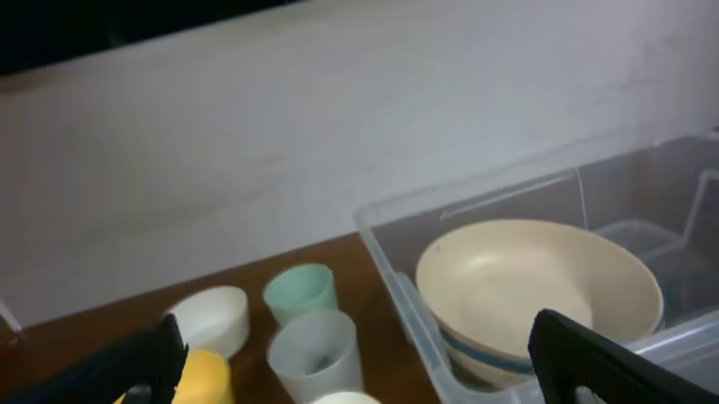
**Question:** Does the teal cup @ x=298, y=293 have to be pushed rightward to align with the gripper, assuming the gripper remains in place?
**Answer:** Yes

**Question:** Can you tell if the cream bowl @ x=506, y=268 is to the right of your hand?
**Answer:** Yes

